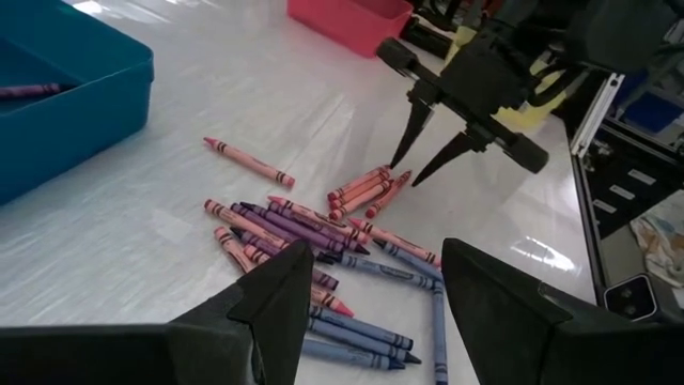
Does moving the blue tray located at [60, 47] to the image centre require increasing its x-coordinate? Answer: Yes
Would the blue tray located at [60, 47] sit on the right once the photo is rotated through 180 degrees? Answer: Yes
